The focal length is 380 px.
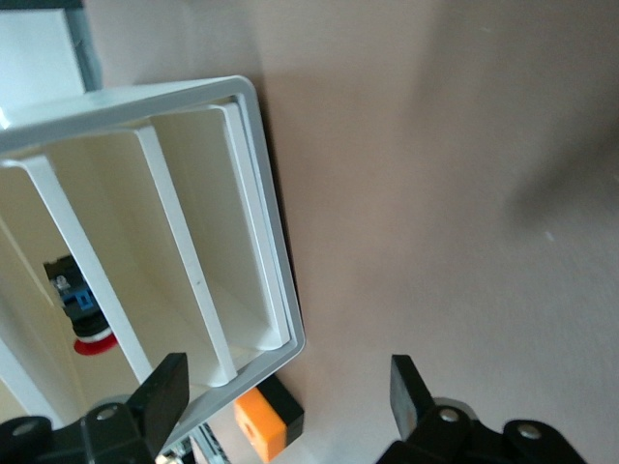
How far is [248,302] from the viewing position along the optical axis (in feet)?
1.293

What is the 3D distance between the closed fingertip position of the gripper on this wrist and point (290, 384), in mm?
340

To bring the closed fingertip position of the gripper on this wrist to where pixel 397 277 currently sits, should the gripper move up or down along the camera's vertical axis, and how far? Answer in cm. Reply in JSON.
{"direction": "up", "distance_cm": 3.4}

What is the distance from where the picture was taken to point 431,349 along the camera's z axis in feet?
0.820

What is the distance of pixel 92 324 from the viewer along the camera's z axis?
27.6 centimetres

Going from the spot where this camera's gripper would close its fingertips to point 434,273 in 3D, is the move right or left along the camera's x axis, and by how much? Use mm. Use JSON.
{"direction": "right", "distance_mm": 83}

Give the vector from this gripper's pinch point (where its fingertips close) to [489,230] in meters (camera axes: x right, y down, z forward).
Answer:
(0.098, -0.065, 0.020)

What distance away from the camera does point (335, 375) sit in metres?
0.372

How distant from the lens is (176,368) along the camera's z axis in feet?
0.461

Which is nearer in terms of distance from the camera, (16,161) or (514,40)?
(514,40)

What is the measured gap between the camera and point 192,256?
0.295 metres

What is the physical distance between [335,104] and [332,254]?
0.116 m

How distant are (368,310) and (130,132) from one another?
21.4 centimetres

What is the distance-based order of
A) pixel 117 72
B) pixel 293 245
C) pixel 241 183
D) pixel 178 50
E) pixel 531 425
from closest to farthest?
pixel 531 425 < pixel 241 183 < pixel 293 245 < pixel 178 50 < pixel 117 72

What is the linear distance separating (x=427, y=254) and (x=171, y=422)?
0.518 ft

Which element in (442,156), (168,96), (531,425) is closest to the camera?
(531,425)

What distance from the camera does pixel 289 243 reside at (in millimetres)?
343

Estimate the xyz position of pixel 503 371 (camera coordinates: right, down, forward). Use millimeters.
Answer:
(108, 77, 210)

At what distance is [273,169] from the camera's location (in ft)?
1.034

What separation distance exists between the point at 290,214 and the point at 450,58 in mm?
185

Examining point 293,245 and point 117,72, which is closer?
point 293,245

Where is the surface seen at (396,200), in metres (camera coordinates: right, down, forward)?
(0.050, -0.021, 0.224)

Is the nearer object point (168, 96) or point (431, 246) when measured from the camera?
point (431, 246)

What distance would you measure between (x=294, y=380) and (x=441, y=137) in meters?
0.369

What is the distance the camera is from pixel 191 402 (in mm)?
325

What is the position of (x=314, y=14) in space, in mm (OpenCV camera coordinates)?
(1, -129, 217)

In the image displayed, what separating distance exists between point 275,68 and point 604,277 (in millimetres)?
228
